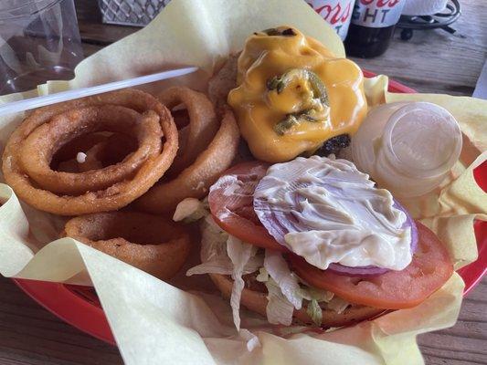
Prompt: Could you tell me how long the mayonnaise dollop near (334, 214) is in the real world? Round it. Reply in plain English.
Response: The estimated length of the mayonnaise dollop near (334, 214) is 8 cm.

Prompt: width check, the raised red basket rim near (97, 319) vs 10 cm: is it wider
Response: yes

Prompt: How long is the tomato slice near (389, 282) at its longest point? Round it. Reply in plain English.
Response: Measured along its longest side, the tomato slice near (389, 282) is about 7 cm.

